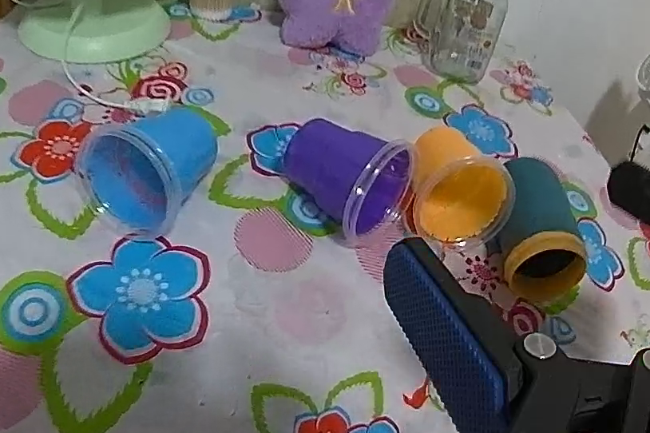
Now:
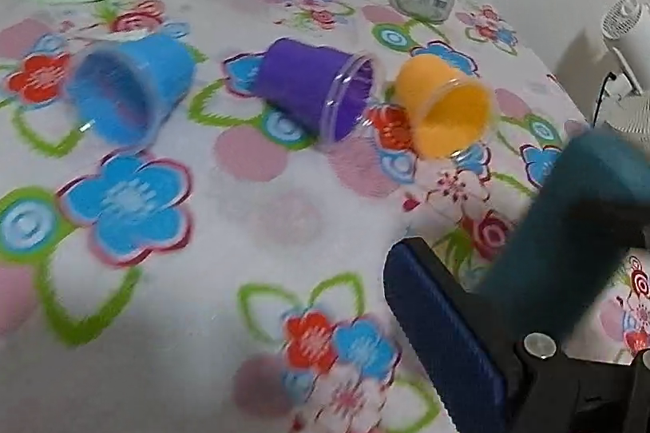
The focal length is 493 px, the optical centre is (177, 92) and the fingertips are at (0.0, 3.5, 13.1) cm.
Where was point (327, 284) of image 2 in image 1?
[345, 384]
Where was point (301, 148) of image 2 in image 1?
[325, 235]
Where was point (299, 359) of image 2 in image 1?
out of view
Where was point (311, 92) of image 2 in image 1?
[339, 183]
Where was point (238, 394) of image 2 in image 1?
out of view
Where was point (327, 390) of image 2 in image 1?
out of view
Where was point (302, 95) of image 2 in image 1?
[329, 184]
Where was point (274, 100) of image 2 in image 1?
[299, 182]
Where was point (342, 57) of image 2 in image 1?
[375, 144]
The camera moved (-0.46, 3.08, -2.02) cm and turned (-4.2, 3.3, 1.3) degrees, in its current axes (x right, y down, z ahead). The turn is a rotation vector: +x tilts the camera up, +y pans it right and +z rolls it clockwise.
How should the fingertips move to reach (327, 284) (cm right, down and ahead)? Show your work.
Same point in image 1: (345, 384)
Lens distortion: too large to triangulate
Depth by eye ≈ 26.5 cm
Right of the camera ≈ 8.9 cm
Down from the camera ≈ 11.3 cm
From the fingertips = (right, down, depth) - fingertips = (8.9, 11.3, 26.5) - (0.0, 3.5, 13.1) = (8.9, 7.8, 13.4) cm
Between the fingers? no
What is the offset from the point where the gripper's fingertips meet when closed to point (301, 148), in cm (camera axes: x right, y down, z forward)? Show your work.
Same point in image 1: (325, 235)
Lens distortion: too large to triangulate
Depth by eye ≈ 35.7 cm
Right of the camera ≈ 9.2 cm
Down from the camera ≈ 4.1 cm
From the fingertips = (right, down, depth) - fingertips = (9.2, 4.1, 35.7) - (0.0, 3.5, 13.1) = (9.2, 0.6, 22.6) cm
Between the fingers? no
